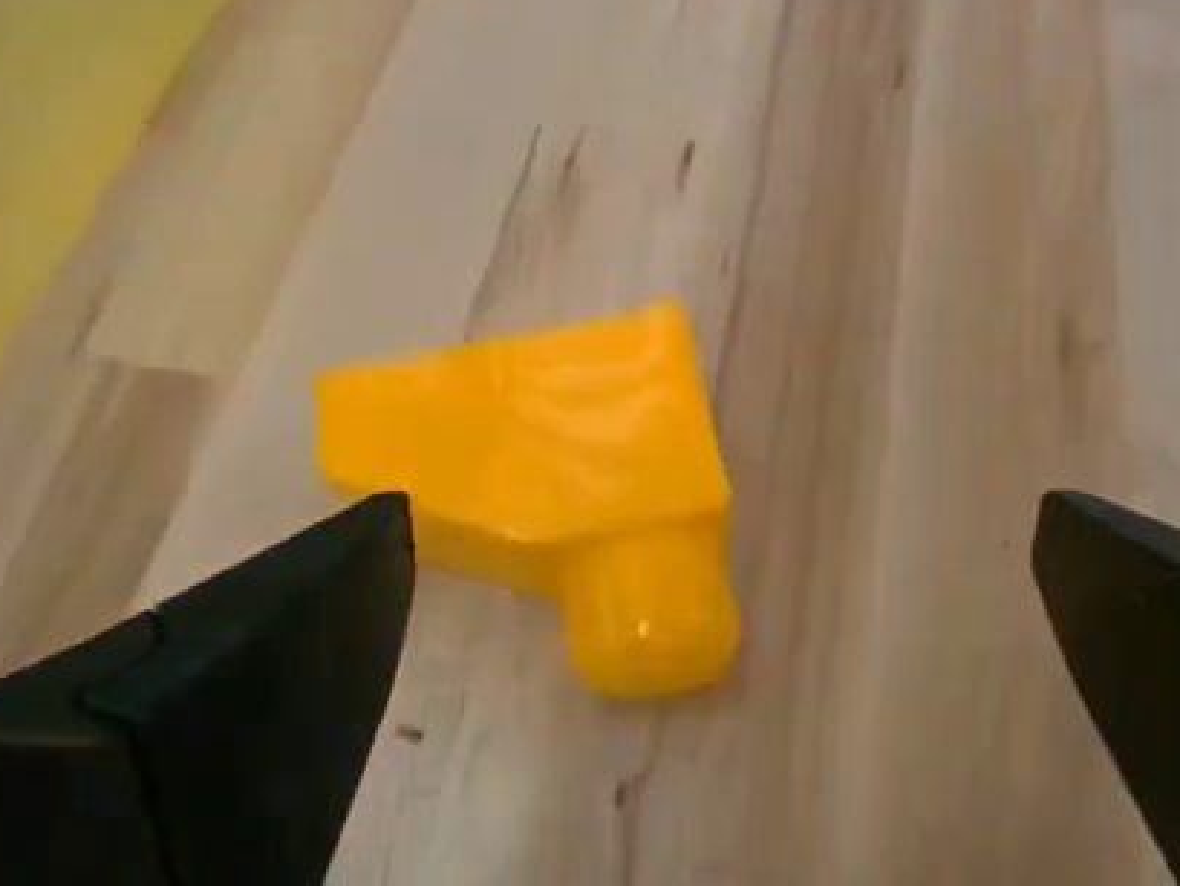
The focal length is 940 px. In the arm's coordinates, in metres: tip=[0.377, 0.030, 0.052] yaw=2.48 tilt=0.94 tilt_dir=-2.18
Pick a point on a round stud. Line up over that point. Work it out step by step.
Round stud: at (650, 619)
Where the gripper would land: (742, 649)
Error right in the image ~ -0.013 m
Error up in the image ~ 0.002 m
Image right, in the arm's axes = (cos(yaw), sin(yaw)) = (cos(2.48), sin(2.48)) = (-0.789, 0.614)
Image up, in the arm's axes = (-sin(yaw), cos(yaw)) = (-0.614, -0.789)
Move = error right * image right + error up * image up = -0.013 * (-0.789, 0.614) + 0.002 * (-0.614, -0.789) = (0.009, -0.010) m
New position = tip + move = (0.377, 0.030) + (0.009, -0.010) = (0.386, 0.020) m
Distance to move = sqrt(0.009**2 + (-0.010)**2) = 0.013 m
Lined up before moving (within 0.02 m)? 0.013 < 0.02, so yes
